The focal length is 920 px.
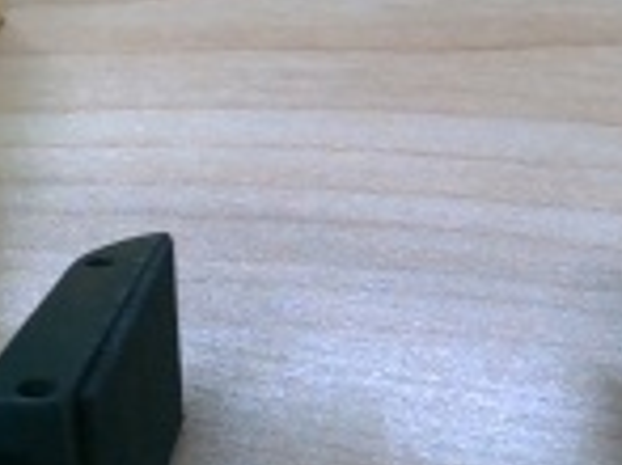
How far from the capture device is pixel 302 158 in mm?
127

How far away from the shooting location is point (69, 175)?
127 millimetres

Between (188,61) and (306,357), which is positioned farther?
(188,61)

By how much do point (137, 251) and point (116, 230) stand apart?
31 millimetres

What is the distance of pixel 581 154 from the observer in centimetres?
12.7

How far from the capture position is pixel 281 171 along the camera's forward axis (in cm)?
12.6

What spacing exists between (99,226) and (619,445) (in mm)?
71

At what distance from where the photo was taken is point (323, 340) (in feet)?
0.372

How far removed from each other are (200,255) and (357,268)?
0.020 meters

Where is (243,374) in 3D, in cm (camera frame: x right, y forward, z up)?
(-0.8, 11.1, -1.7)

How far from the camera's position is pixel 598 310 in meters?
0.115

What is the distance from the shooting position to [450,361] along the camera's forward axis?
11.2cm

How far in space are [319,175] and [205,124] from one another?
0.72 inches

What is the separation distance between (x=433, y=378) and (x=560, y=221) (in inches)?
1.13

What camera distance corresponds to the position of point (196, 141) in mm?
129

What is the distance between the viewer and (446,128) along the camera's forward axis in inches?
5.11

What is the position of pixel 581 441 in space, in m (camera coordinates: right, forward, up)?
(0.032, 0.106, -0.025)

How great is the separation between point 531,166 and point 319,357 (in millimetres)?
41

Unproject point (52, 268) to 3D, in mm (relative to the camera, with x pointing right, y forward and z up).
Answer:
(-33, 119, -5)
